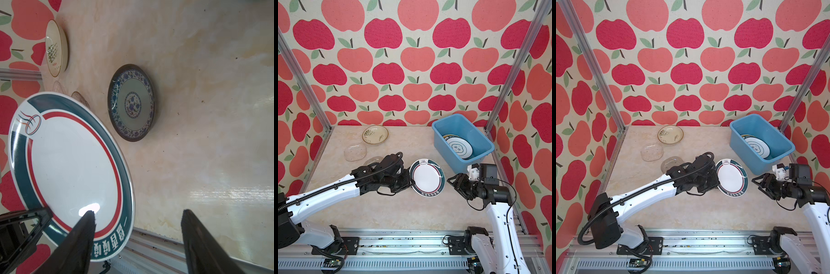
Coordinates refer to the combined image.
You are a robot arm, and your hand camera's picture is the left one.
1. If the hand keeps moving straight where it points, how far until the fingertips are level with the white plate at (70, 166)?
Roughly 83 mm ahead of the tips.
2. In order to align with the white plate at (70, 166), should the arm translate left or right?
That's left.
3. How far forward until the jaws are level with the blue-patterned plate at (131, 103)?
It's 267 mm.
